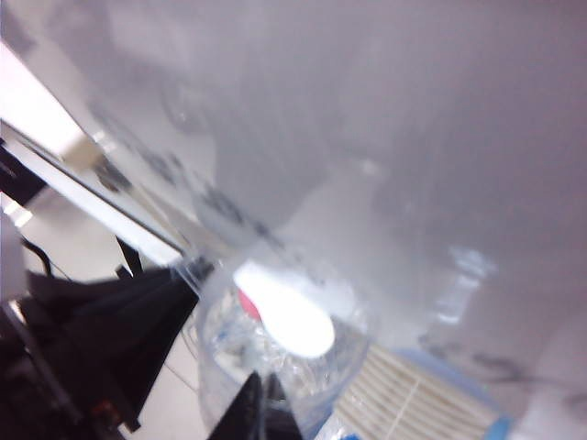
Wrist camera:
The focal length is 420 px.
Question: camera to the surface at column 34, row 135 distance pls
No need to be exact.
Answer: ~30 centimetres

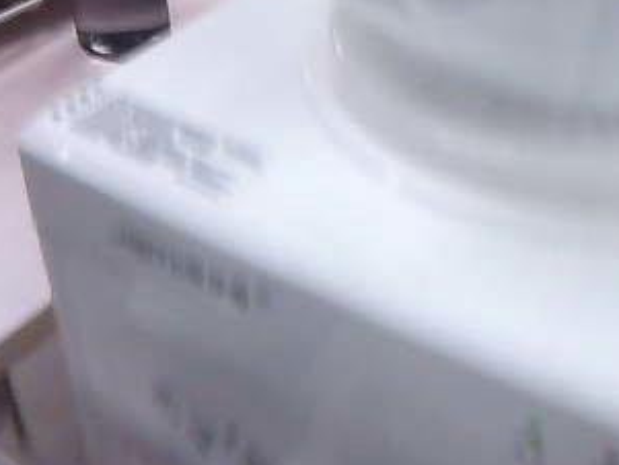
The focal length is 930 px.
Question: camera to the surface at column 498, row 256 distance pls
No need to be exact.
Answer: ~29 centimetres

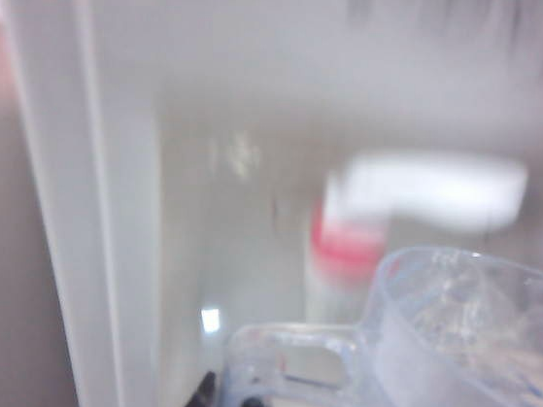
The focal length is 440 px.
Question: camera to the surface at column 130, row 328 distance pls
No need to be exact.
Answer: ~16 centimetres

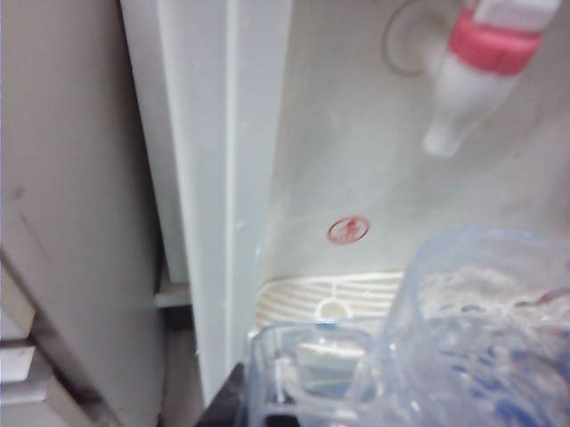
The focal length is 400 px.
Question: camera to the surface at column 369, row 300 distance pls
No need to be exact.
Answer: ~28 centimetres

